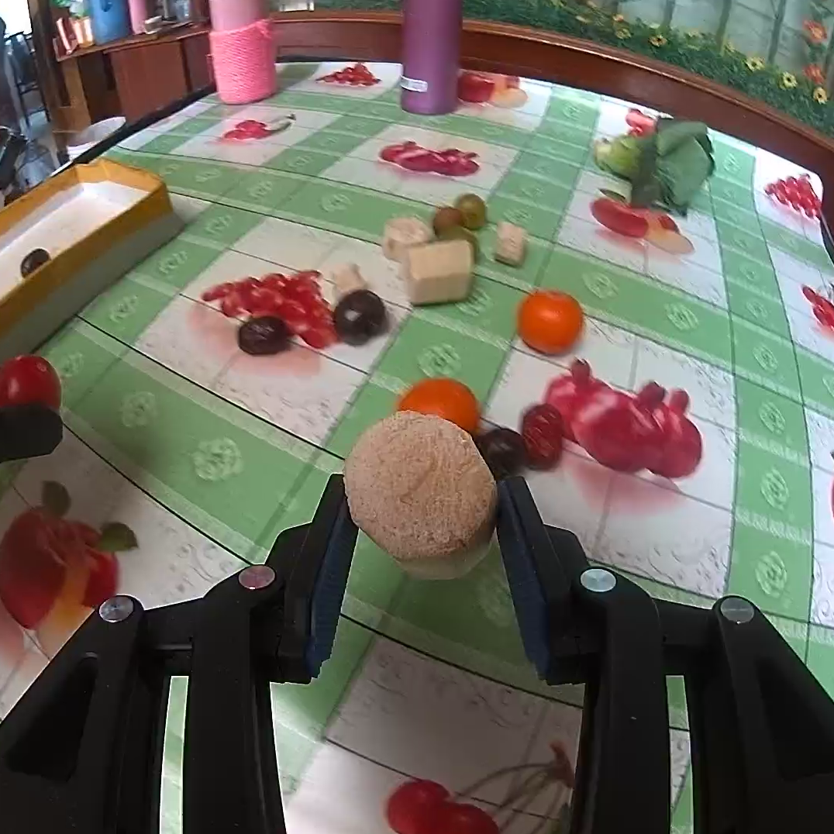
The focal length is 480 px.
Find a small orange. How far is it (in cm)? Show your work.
Location: (440, 395)
Opposite edges: (408, 389), (479, 412)
Apparent size = sqrt((479 - 408)^2 + (412 - 389)^2) = 75 px
Physical size ≈ 3.0 cm
Distance from the camera = focal length * physical size / apparent size = 480 * 3.0 / 75 = 19.2 cm
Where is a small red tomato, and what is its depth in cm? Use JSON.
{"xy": [27, 377], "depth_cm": 12.3}
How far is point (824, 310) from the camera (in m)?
0.294
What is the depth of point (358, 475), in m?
0.105
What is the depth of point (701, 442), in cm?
21.2
